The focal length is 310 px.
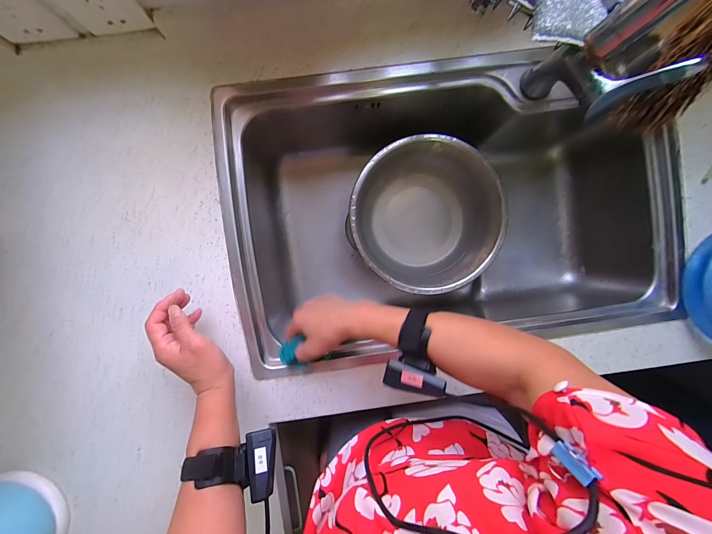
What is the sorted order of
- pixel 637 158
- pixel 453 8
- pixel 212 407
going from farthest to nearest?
pixel 637 158
pixel 453 8
pixel 212 407

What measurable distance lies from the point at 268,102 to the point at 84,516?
0.705m

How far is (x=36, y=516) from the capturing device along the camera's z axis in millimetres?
453

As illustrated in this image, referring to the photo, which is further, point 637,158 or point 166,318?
point 637,158

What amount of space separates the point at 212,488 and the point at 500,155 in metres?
0.765

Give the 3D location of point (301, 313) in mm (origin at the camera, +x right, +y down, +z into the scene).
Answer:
(-74, 64, 429)

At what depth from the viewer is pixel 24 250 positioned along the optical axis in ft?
1.546

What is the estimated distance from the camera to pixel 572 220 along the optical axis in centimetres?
65.6

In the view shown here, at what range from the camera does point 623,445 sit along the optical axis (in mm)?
203

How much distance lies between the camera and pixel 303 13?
434 millimetres

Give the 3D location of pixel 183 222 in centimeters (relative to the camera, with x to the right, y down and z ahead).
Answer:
(-25.9, -6.7, 47.2)

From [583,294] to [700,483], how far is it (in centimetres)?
54.3

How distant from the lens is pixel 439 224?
69.1 cm

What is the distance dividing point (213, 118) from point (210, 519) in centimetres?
49.9

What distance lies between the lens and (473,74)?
49.2 centimetres

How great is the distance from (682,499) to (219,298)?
1.636ft

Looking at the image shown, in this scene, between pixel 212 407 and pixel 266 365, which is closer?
pixel 212 407

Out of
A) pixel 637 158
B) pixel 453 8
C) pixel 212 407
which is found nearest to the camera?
pixel 212 407

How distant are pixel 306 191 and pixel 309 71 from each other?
0.821 feet

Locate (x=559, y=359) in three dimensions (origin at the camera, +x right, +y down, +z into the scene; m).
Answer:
(0.191, 0.087, 0.295)

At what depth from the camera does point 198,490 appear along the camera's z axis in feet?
1.055

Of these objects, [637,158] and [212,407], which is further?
[637,158]

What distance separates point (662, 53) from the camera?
1.367 feet
